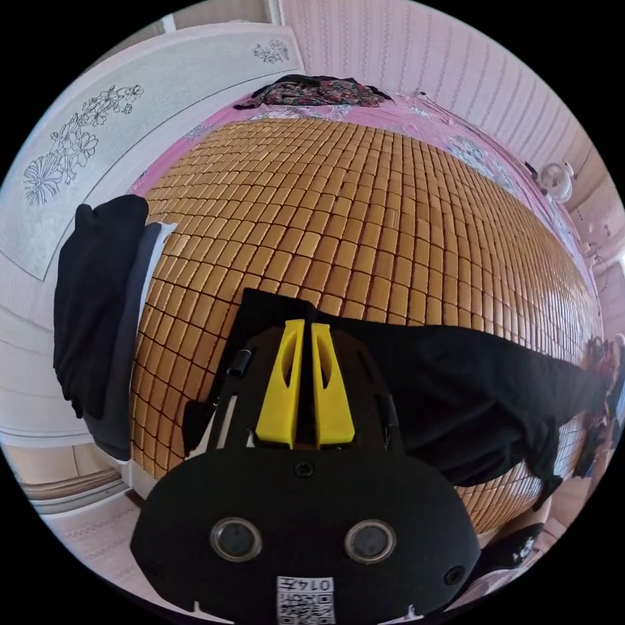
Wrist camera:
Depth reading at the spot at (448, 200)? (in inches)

10.0 inches.

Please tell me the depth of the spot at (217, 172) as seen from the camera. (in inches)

11.3 inches.

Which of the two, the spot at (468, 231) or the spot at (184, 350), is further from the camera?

The spot at (468, 231).

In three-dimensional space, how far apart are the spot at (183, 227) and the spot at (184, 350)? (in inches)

7.9 inches.

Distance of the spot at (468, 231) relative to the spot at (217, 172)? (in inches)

18.5 inches.

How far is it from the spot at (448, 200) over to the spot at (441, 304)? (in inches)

8.6 inches.

